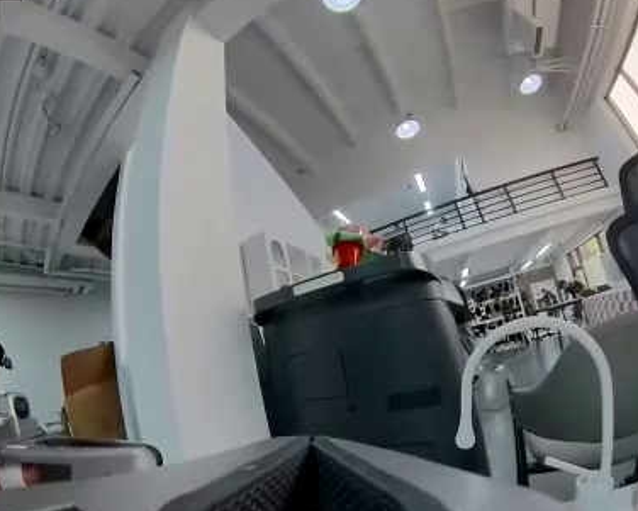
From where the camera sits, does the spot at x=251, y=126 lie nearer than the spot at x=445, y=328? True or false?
False.
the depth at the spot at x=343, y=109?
About 16.5 feet.
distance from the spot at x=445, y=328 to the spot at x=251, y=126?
About 18.1 feet.
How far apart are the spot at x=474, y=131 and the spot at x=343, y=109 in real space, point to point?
About 9.5 feet.
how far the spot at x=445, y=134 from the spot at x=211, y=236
About 20.4 feet.
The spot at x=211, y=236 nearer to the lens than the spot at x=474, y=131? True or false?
True.
